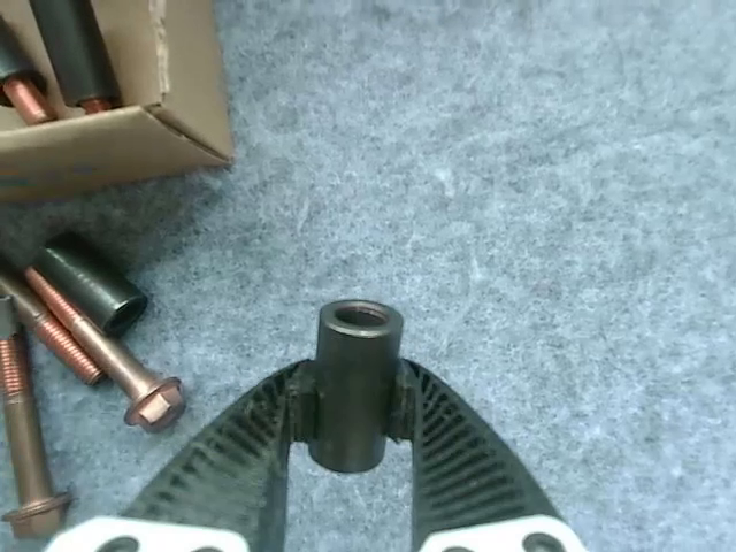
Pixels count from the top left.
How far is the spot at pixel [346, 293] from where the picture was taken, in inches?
About 6.8 inches from the camera.
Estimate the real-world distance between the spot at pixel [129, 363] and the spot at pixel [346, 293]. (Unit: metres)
Around 0.076 metres.
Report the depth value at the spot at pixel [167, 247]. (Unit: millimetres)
Its depth is about 182 millimetres.
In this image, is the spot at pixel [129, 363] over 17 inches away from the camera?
Nope.
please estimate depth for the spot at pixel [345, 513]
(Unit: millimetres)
I'd say 171 millimetres.
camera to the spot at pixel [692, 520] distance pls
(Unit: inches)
Roughly 6.3 inches from the viewpoint.
